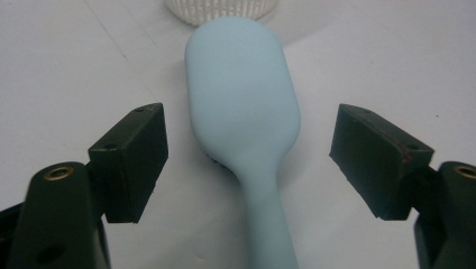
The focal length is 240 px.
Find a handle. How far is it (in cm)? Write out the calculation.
Pixel: (273, 256)
Edges: (248, 225), (284, 220)
Size in the image = sqrt((284 - 248)^2 + (225 - 220)^2) = 36 px
True size: about 1.9 cm
Distance from the camera = focal length * true size / size in the image = 240 * 1.9 / 36 = 12.7 cm
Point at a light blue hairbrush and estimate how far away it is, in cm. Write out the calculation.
Pixel: (245, 118)
Edges: (202, 148), (295, 139)
Size in the image = sqrt((295 - 202)^2 + (148 - 139)^2) = 93 px
True size: about 5.8 cm
Distance from the camera = focal length * true size / size in the image = 240 * 5.8 / 93 = 15.0 cm
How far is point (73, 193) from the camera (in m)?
0.063
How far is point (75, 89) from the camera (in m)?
0.198
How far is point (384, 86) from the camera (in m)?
0.217
